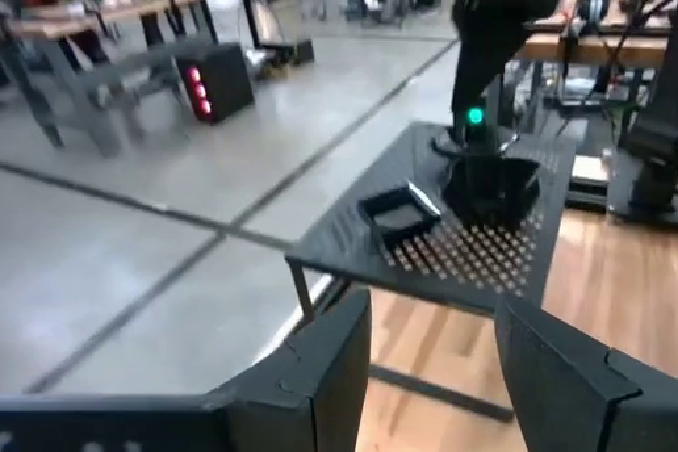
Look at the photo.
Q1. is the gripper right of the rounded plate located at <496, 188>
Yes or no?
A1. No.

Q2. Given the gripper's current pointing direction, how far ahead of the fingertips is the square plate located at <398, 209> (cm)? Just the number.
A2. 30.5

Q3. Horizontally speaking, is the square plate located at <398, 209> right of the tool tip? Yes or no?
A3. No.

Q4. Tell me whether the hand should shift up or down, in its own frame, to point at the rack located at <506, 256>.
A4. down

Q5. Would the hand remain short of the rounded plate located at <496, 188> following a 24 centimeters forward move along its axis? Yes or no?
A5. Yes.

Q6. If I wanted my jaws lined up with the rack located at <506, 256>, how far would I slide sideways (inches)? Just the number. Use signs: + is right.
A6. +3.2

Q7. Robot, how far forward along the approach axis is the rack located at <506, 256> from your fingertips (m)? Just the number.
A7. 0.252

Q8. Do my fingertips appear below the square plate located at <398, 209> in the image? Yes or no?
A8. Yes.

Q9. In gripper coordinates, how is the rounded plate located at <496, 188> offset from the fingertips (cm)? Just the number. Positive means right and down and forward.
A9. (+8.5, +4.4, +33.2)

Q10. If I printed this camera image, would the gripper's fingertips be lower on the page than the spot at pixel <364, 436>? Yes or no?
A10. No.

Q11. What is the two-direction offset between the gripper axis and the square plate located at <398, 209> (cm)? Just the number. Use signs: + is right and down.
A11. (-1.4, +5.9)

